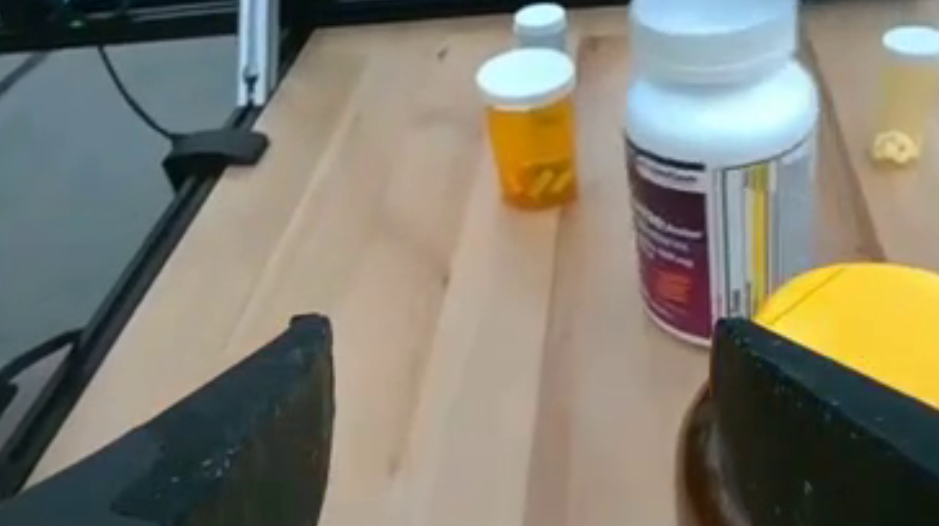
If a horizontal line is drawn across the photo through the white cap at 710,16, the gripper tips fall below it.
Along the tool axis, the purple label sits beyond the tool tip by 172 mm.
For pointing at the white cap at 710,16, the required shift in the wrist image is up.
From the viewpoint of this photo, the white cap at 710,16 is 259 mm away.
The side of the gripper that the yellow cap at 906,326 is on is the right.
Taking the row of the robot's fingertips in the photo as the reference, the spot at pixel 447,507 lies below it.
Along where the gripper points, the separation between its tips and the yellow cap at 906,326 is 32 mm.
